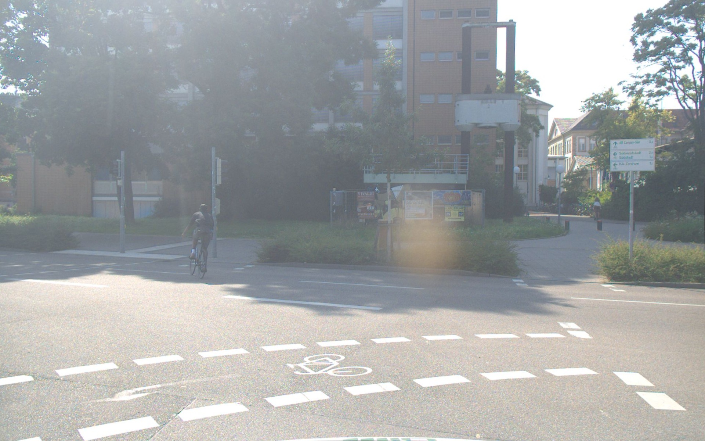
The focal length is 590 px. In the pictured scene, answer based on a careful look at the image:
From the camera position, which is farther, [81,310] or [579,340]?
[81,310]

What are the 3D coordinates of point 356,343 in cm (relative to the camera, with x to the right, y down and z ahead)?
(-2, 146, 718)

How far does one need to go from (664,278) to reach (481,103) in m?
19.7

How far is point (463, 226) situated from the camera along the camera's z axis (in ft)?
85.2

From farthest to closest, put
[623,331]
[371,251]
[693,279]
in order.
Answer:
1. [371,251]
2. [693,279]
3. [623,331]

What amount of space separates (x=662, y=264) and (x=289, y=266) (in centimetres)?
980

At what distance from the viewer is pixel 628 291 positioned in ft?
41.4

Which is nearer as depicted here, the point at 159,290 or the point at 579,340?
the point at 579,340

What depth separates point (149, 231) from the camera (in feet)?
95.2

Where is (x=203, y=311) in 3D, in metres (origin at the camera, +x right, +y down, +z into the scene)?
(-2.42, 1.40, 9.26)

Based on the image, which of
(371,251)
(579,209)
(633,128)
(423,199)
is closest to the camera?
(371,251)

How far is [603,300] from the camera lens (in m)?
11.1

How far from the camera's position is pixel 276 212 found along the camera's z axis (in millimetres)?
42817

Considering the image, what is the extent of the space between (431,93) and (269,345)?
1949 inches

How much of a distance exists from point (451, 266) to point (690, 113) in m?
36.4

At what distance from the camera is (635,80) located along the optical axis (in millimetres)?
42694

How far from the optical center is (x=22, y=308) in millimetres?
9422

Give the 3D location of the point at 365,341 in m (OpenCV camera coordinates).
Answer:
(0.08, 1.45, 7.26)

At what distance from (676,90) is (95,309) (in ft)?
150

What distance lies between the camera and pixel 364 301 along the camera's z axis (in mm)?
10583

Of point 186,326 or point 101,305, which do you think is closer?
point 186,326

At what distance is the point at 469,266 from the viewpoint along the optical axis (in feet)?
52.3

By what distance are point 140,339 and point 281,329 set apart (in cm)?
176
